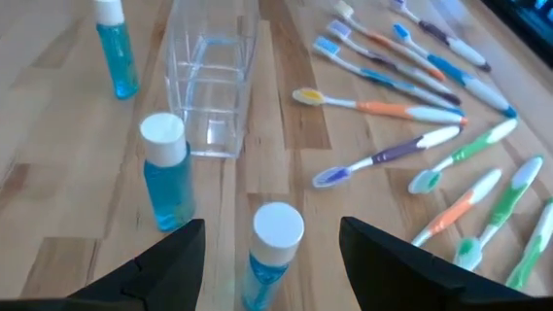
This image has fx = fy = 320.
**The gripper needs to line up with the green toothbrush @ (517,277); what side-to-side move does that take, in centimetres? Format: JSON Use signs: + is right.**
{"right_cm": 17.8}

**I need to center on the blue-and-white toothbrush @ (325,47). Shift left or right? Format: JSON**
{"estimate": "right"}

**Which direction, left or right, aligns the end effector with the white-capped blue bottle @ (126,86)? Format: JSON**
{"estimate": "left"}

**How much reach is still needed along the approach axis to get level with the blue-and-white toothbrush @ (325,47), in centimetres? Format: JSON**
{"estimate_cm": 30.5}

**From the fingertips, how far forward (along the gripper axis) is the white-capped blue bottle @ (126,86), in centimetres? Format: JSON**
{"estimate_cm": 21.3}

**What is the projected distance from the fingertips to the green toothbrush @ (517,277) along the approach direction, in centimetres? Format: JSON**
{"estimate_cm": 8.4}

